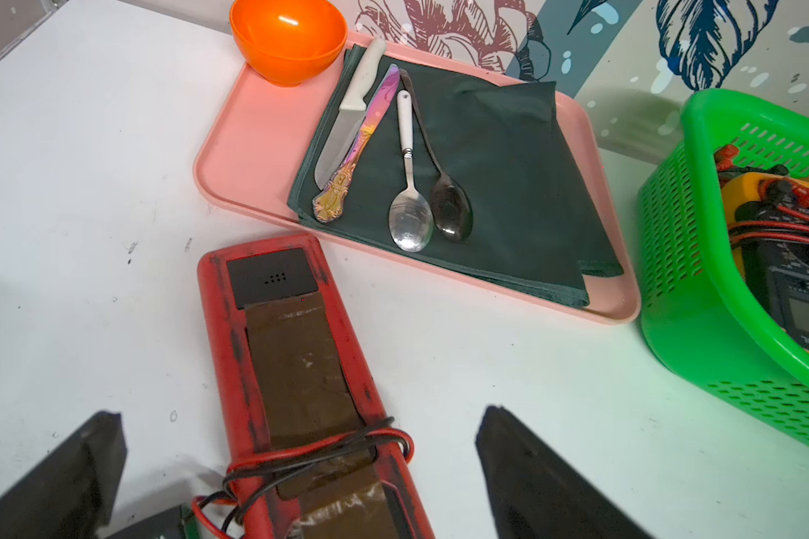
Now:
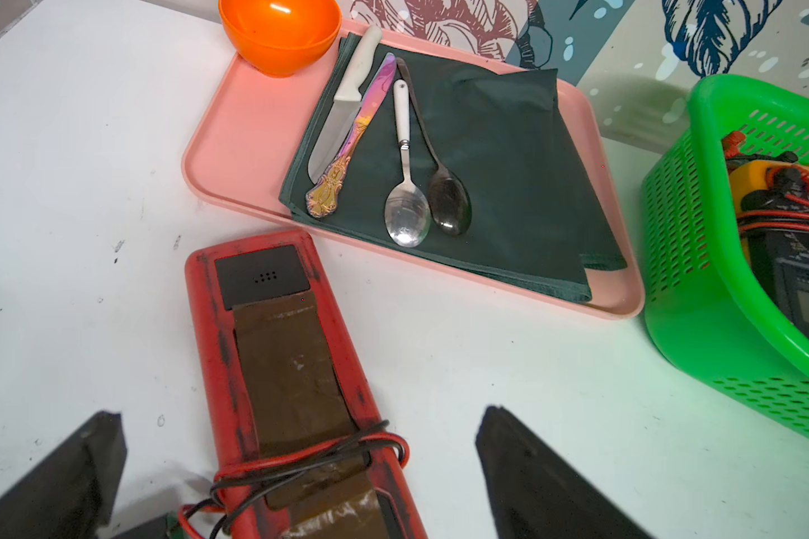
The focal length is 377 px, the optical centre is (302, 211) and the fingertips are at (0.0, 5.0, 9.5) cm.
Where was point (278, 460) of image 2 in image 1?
[288, 452]
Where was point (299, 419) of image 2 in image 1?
[308, 414]
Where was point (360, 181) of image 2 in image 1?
[365, 187]
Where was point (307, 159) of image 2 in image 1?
[314, 166]
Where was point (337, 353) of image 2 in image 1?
[345, 352]
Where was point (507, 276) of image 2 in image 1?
[508, 281]
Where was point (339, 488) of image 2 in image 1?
[347, 480]
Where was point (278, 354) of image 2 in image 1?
[288, 352]
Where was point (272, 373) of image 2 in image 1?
[282, 370]
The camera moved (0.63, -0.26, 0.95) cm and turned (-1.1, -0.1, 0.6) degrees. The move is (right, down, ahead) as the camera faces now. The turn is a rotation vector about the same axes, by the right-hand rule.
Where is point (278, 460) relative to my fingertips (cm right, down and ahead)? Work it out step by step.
In image 1: (288, 452)
Lens distortion: small
Corrected for the turn = (288, 452) rotated by (1.1, 0.1, -0.6) degrees = (291, 442)
Parallax in y = 442 - 460 = -18 px
Pixels from centre = 442 - 211 = 231 px
Depth = (focal length * move down - pixels from centre * move ahead) / parallax = (377 * (-0.26) - 231 * 0.95) / (-18) = (-98.02 - 219.45) / (-18) = -317.47 / (-18) = 17.6 cm
Right of the camera ~ -1.1 cm
Down from the camera ~ 10.9 cm
From the fingertips = (right, down, depth) - fingertips = (-1.1, 10.9, 17.6) - (0.0, 5.0, 9.5) = (-1.1, 5.9, 8.1) cm
If I closed now, would that point be between the fingertips? no
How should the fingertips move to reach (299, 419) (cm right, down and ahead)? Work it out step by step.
In image 1: (308, 414)
Lens distortion: small
Corrected for the turn = (308, 414) rotated by (1.1, 0.1, -0.6) degrees = (311, 405)
Parallax in y = 405 - 419 = -14 px
Pixels from centre = 405 - 211 = 194 px
Depth = (focal length * move down - pixels from centre * move ahead) / parallax = (377 * (-0.26) - 194 * 0.95) / (-14) = (-98.02 - 184.3) / (-14) = -282.32 / (-14) = 20.2 cm
Right of the camera ~ -0.2 cm
Down from the camera ~ 10.5 cm
From the fingertips = (right, down, depth) - fingertips = (-0.2, 10.5, 20.2) - (0.0, 5.0, 9.5) = (-0.2, 5.5, 10.7) cm
If I closed now, would that point be between the fingertips? no
